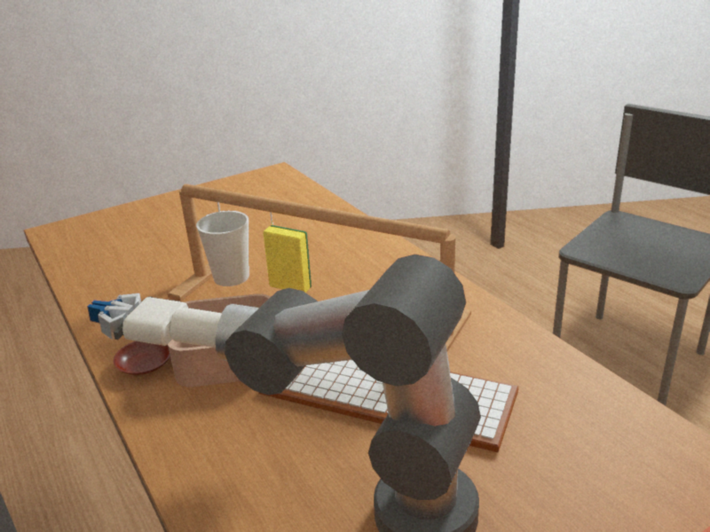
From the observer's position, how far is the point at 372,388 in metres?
1.026

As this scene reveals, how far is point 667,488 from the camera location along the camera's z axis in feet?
2.827

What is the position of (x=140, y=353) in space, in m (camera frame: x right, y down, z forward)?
(-0.348, 0.142, 1.150)

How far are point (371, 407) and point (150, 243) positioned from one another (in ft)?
2.388

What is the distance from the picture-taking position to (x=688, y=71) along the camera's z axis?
3.343 meters

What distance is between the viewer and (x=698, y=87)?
3385 mm

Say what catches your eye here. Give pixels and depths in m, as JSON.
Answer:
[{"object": "sponge", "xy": [287, 258], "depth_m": 1.193}, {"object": "bowl", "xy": [141, 357], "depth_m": 1.141}]

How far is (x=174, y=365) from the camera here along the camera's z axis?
106.8cm

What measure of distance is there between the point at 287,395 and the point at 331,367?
0.283 feet

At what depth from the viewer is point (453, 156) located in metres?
3.472

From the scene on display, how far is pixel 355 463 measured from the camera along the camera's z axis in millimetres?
924

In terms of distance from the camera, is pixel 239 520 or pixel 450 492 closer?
pixel 450 492

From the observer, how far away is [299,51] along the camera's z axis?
317.3 cm

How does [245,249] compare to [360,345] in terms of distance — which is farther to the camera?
[245,249]

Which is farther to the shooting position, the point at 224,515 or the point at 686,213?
the point at 686,213

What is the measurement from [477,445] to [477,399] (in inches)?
3.23

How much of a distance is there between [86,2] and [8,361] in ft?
5.016

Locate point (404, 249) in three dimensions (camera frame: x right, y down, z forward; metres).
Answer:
(0.099, -0.033, 1.422)
